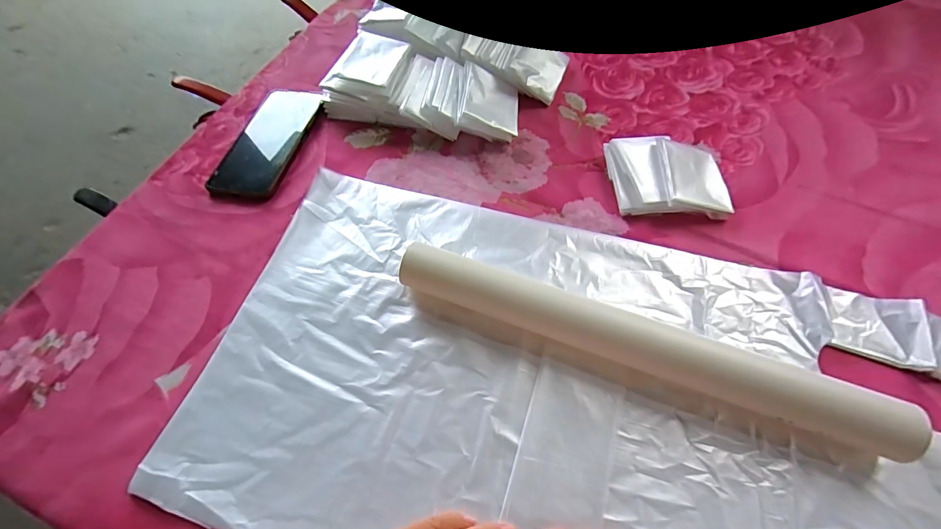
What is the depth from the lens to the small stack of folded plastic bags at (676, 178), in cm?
39.4
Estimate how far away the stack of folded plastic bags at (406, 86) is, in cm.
45.7
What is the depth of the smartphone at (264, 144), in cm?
45.6
